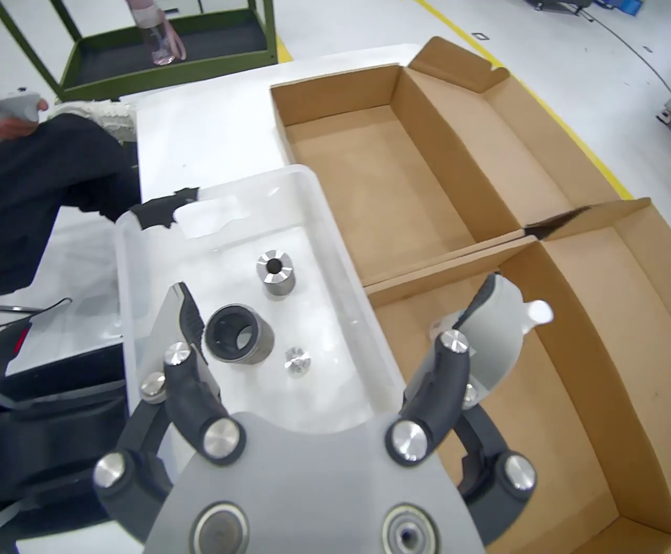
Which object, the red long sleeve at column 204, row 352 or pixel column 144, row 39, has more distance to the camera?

I'd need a view that shows the red long sleeve, and this one doesn't.

Distance from pixel column 347, row 285 to the silver sleeve at column 276, row 273, in cm?

Approximately 8.9 cm.

